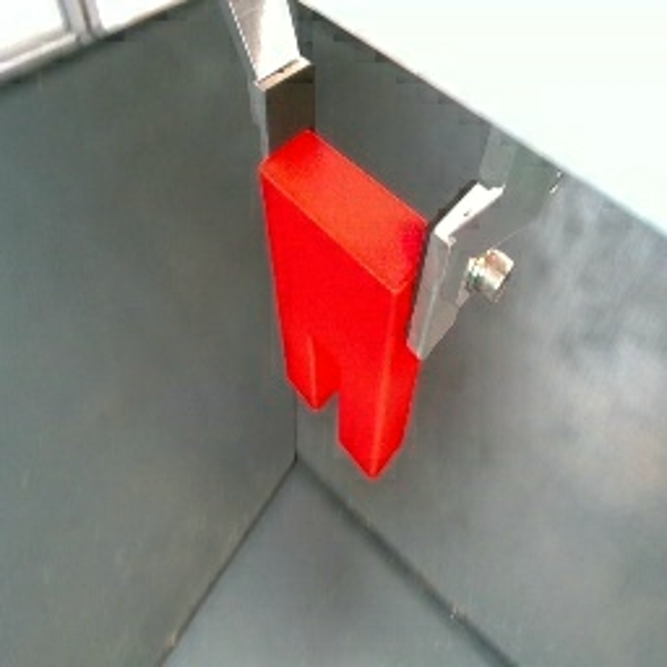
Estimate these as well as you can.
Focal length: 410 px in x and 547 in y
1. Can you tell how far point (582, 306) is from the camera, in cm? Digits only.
21
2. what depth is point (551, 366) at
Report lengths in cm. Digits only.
22
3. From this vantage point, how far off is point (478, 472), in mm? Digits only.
229
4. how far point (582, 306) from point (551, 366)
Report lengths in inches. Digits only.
1
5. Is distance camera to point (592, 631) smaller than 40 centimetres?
Yep
